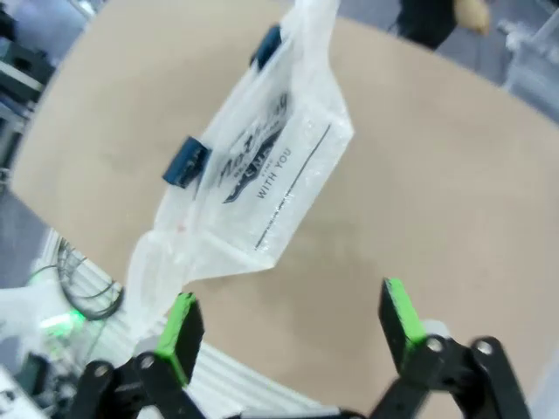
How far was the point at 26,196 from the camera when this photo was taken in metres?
0.555

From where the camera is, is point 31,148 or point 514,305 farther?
point 31,148

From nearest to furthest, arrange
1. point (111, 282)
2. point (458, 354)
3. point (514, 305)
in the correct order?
point (458, 354) → point (514, 305) → point (111, 282)

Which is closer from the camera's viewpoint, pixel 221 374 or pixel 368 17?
pixel 221 374

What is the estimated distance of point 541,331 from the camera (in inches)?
14.74

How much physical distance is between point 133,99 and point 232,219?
0.320 metres

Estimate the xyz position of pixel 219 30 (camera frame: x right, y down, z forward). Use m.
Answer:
(-0.118, -0.361, 0.536)

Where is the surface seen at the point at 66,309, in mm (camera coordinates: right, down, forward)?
(-534, 235, 642)

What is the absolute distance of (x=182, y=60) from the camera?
1.760 feet

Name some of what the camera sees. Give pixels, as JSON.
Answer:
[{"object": "bag", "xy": [258, 170]}]

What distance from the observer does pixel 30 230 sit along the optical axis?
1567 millimetres

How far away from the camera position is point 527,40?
127.8 centimetres

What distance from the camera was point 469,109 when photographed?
0.441 meters

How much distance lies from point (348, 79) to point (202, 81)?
0.256 metres

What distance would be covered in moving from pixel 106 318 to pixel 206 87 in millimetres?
559

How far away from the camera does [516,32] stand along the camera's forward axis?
4.061 ft

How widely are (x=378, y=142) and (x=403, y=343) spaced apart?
40.8cm

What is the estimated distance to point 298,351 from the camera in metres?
0.433
